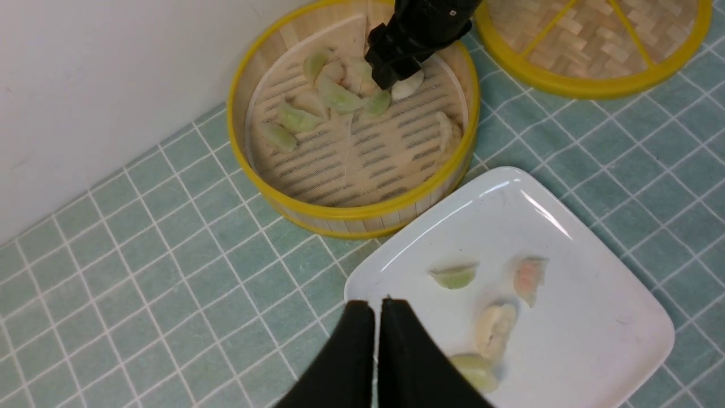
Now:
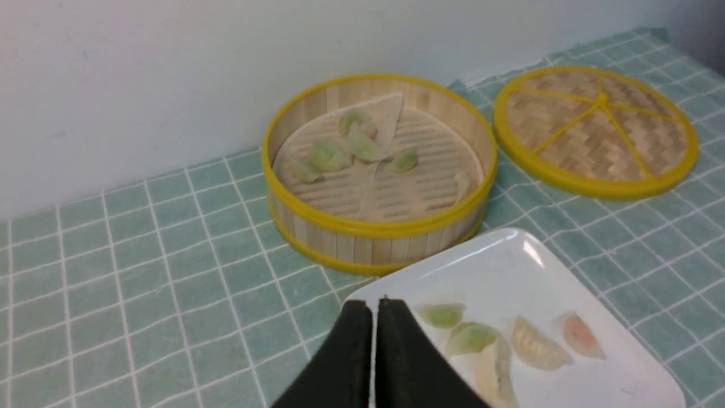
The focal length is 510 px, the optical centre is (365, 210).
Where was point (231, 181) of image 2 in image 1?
[209, 152]
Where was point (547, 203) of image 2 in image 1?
[540, 117]
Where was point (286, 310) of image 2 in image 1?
[296, 289]
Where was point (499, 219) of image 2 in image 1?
[491, 146]
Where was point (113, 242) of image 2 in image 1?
[118, 244]
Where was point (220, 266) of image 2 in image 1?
[224, 253]
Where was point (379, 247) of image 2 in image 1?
[370, 223]
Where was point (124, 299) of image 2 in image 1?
[148, 302]
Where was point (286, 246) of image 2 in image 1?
[282, 219]
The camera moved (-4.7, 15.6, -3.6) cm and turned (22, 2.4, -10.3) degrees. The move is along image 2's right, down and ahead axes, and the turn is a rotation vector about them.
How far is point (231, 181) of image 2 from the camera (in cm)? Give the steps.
Match in image 1: (209, 152)
Lens distortion: small
With the camera's turn undone = (209, 152) rotated by (-22, -2.4, 10.3) degrees = (177, 320)
Disparity in y = 320 - 181 = 139 px
Pixels from centre = 320 - 210 = 110 px
Depth = (focal length * move down - pixels from centre * move ahead) / disparity = (510 * 15.6 - 110 * (-3.6)) / 139 = (7956 - (-396)) / 139 = 8352 / 139 = 60.1 cm
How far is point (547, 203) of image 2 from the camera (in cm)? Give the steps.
Match in image 1: (540, 117)
Lens distortion: small
With the camera's turn undone = (540, 117) rotated by (-22, -2.4, 10.3) degrees = (515, 346)
Disparity in y = 346 - 203 = 143 px
Pixels from centre = 346 - 210 = 136 px
Depth = (focal length * move down - pixels from centre * move ahead) / disparity = (510 * 15.6 - 136 * (-3.6)) / 143 = (7956 - (-489.6)) / 143 = 8445.6 / 143 = 59.1 cm
